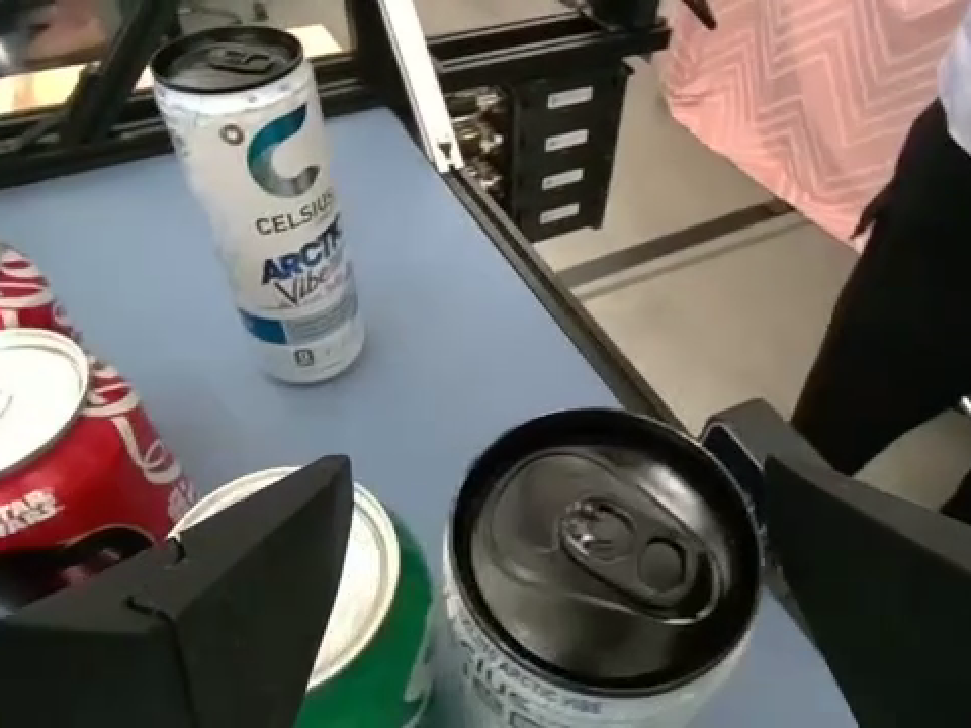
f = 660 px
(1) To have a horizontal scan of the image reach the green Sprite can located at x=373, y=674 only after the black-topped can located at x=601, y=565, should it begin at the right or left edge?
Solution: right
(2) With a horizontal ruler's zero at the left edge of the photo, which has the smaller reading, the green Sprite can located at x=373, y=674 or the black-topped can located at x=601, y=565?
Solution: the green Sprite can
